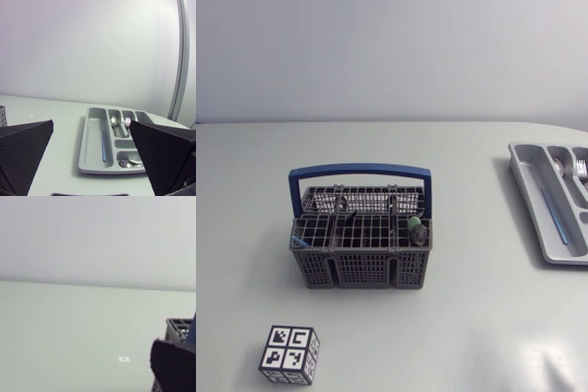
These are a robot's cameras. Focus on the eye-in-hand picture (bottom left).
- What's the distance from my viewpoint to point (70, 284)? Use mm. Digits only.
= 828
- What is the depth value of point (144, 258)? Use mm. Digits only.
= 840
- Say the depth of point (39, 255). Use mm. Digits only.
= 783
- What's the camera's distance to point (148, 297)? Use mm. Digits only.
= 789
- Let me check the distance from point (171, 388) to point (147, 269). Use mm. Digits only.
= 774
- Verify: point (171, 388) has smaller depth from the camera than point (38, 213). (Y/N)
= Y
